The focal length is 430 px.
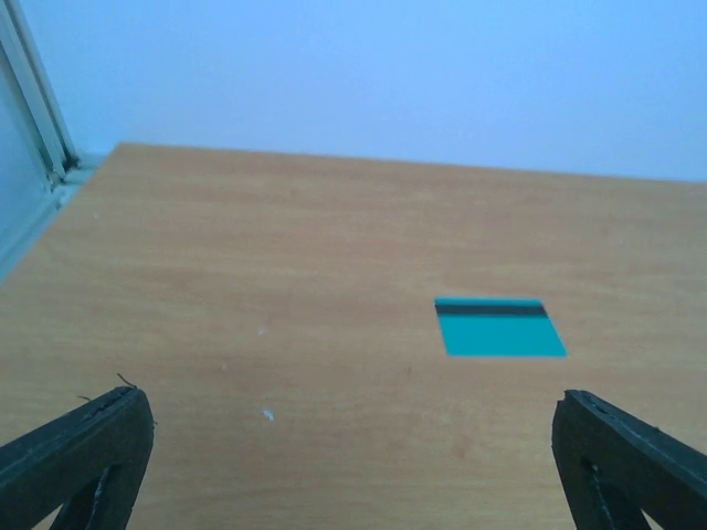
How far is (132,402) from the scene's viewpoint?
87 millimetres

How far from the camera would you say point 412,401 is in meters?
0.264

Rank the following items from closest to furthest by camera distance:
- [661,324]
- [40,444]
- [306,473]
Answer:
[40,444] < [306,473] < [661,324]

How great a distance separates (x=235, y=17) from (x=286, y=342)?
0.291 m

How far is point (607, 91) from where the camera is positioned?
1.398ft

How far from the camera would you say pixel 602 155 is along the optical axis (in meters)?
0.477

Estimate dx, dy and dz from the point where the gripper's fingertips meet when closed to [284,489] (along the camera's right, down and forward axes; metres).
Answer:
(-0.034, 0.083, 0.125)

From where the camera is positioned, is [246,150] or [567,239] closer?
[567,239]

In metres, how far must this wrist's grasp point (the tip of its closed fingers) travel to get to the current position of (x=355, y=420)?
0.167

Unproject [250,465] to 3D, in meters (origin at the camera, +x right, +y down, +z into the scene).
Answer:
(-0.053, 0.108, 0.228)

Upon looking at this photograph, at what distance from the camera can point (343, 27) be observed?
386 millimetres

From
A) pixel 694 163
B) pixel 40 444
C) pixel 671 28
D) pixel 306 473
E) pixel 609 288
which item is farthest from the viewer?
pixel 694 163

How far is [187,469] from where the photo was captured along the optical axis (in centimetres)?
22.3

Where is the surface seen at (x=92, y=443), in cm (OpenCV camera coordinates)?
(-4.4, 3.1, 7.4)

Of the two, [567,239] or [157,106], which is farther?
[157,106]

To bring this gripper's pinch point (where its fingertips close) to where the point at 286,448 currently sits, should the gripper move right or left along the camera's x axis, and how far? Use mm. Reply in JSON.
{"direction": "left", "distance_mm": 35}

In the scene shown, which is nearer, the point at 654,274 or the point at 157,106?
the point at 654,274

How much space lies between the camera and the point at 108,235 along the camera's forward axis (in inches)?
13.91

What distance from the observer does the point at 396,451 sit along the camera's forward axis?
0.787ft

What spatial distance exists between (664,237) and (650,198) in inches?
3.01

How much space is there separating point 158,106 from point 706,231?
56.4 cm

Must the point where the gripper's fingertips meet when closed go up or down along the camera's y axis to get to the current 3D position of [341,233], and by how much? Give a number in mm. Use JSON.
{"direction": "up", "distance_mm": 59}

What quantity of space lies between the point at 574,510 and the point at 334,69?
40.6cm

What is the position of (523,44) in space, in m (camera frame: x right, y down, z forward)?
(0.160, -0.201, 0.397)

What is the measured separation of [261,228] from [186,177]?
11.3 cm

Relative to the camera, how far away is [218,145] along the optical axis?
466 mm

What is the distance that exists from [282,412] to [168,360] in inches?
3.20
